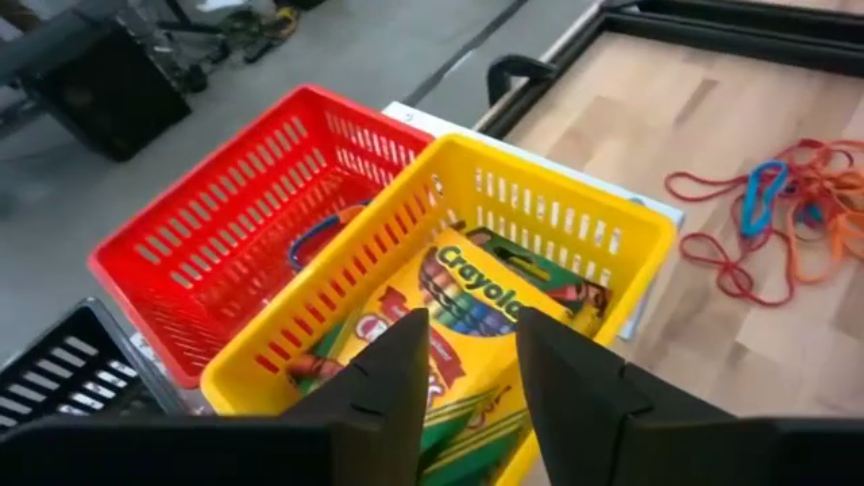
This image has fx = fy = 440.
Input: In the wrist view, how should the gripper be shifted to sit in line with the black basket at [78, 375]? (in mm)
Output: left by 188 millimetres / down by 78 millimetres
Input: Would a 34 millimetres advance of the TCP along its approach vector fall short of the black basket at [78, 375]? Return a boolean.
Output: true
Input: fingertips to the yellow basket at [466, 182], forward component along the gripper's axis only? (in mm)
Output: 121 millimetres
Input: Would moving the gripper 50 millimetres in its pointing direction leave it still before the yellow crayon box at [454, 281]? Return a boolean.
Output: true
Input: How far above or below the gripper's pointing line is the yellow basket at [466, 182] in the wrist camera image? (in mm)
Output: up by 11 millimetres
